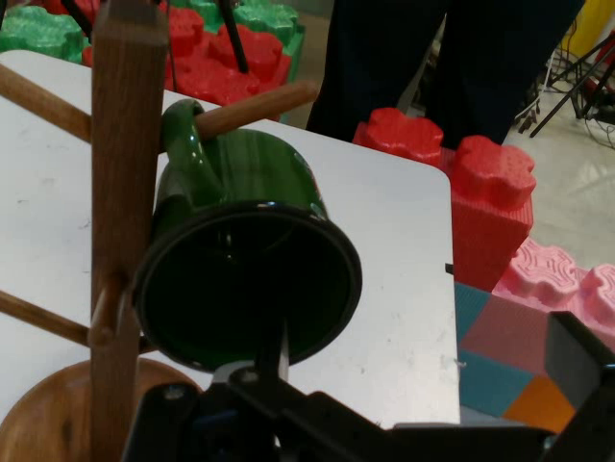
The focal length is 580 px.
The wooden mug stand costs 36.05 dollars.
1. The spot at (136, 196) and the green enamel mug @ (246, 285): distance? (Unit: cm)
9
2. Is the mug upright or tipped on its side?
Tipped on its side
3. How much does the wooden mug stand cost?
The wooden mug stand costs 36.05 dollars.
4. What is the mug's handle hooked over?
The mug's handle is hooked over a peg of the wooden stand.
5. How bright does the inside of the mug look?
Very dark, in shadow
